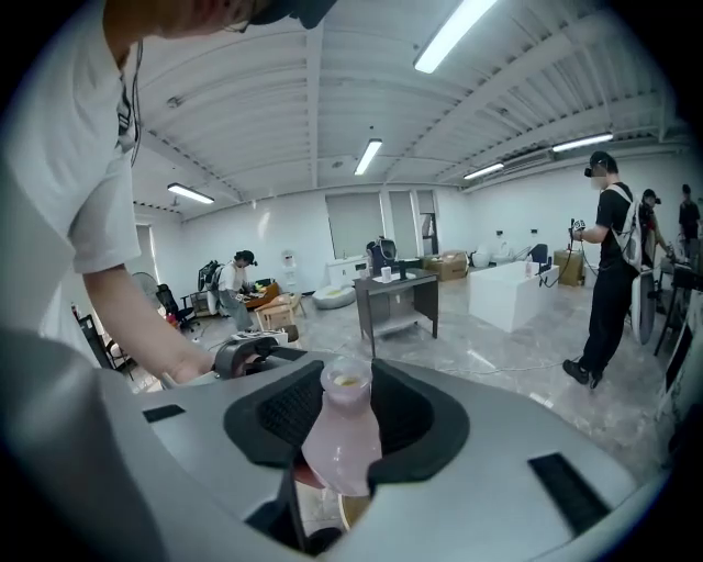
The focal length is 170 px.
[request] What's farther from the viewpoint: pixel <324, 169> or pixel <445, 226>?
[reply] pixel <445, 226>
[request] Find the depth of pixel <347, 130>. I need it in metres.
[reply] 2.03
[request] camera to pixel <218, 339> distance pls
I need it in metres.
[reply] 2.35
